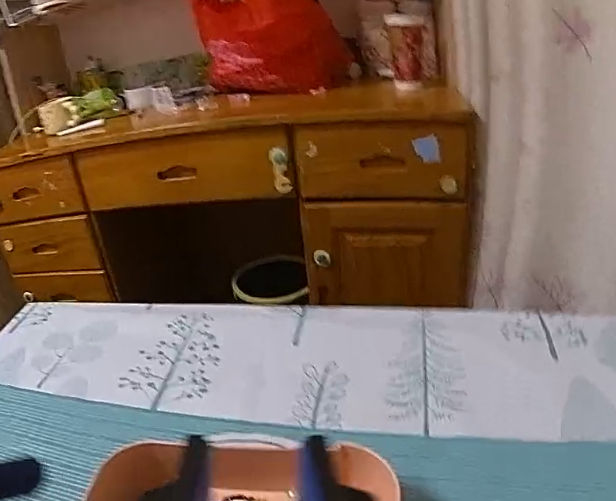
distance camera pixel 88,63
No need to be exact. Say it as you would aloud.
One hundred thirty-seven centimetres.
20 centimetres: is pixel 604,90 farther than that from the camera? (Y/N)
Y.
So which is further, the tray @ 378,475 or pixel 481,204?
Pixel 481,204.
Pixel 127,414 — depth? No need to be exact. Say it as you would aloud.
Thirty-five centimetres.
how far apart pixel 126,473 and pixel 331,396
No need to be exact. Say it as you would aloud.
Sixteen centimetres.
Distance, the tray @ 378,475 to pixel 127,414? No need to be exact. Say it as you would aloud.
Twenty-one centimetres.
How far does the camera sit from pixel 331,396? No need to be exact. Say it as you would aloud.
Thirty-five centimetres.
